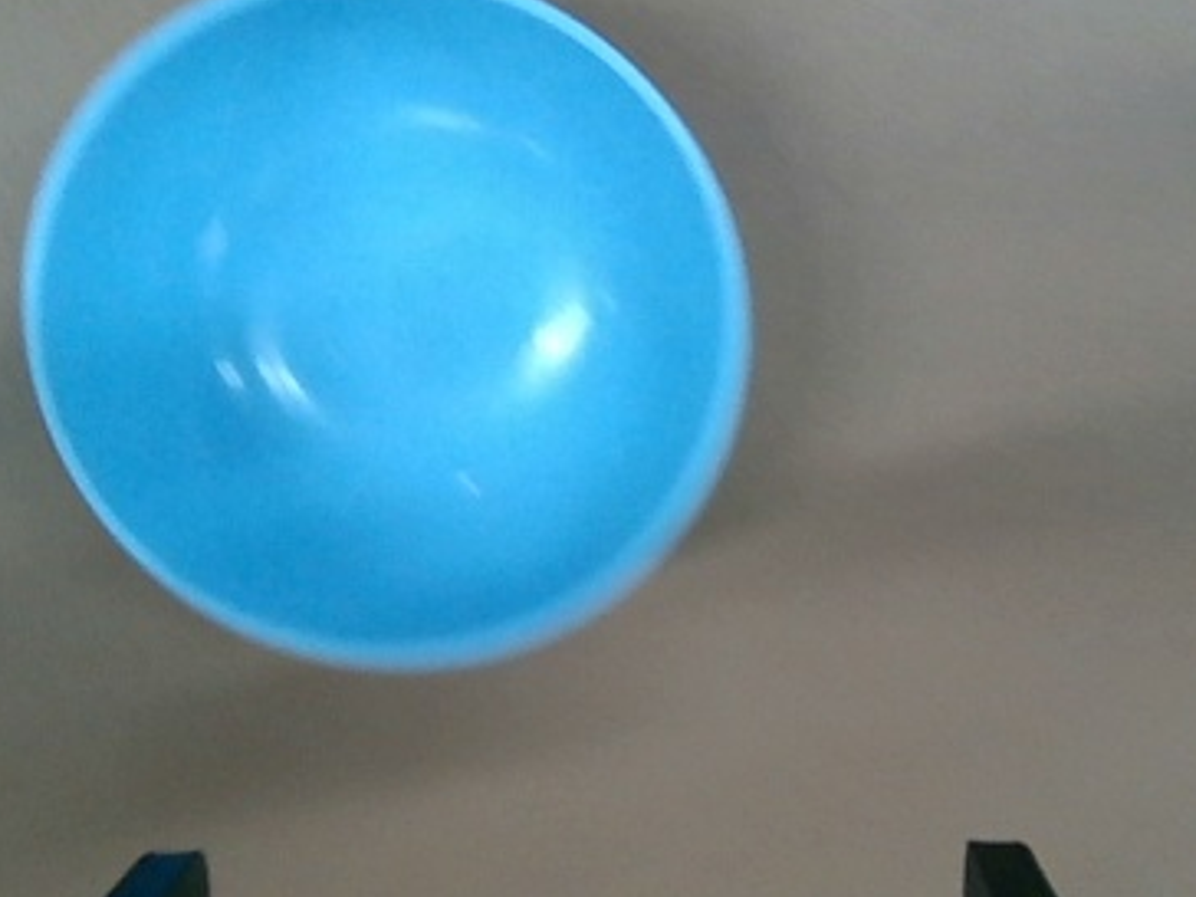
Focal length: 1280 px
(1) How wide does the blue bowl at (389, 297) measure?
Solution: 0.137 meters.
